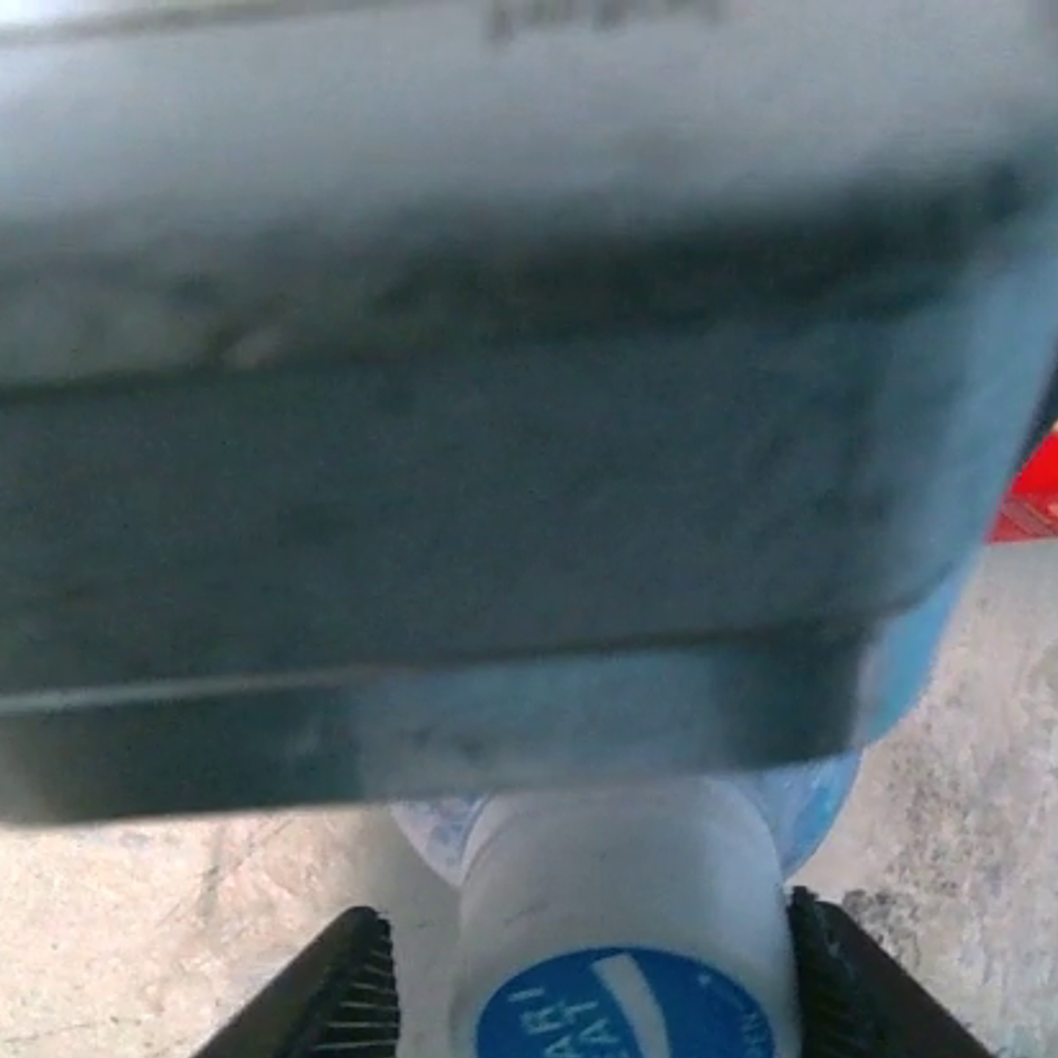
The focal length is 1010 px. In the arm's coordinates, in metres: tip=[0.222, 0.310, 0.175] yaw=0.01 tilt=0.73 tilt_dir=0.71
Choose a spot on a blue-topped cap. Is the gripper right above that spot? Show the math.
Blue-topped cap: pixel (622, 1043)
Going straight down, the gripper lands at: (586, 953)
Offset right in the picture ≈ -0.004 m
Offset up in the picture ≈ -0.003 m
Picture right, in the arm's axes = (cos(yaw), sin(yaw)) = (cos(0.01), sin(0.01)) = (1.000, 0.010)
Picture up, in the arm's axes = (-sin(yaw), cos(yaw)) = (-0.010, 1.000)
Move = offset right × picture right + offset up × picture up = -0.004 × (1.000, 0.010) + (-0.003) × (-0.010, 1.000) = (-0.004, -0.003) m
Target = tip + move = (0.222, 0.310) + (-0.004, -0.003) = (0.218, 0.307) m
Distance to move = √((-0.004)² + (-0.003)²) = 0.005 m
Lined up (within 0.02 m)? 0.005 < 0.02, so yes
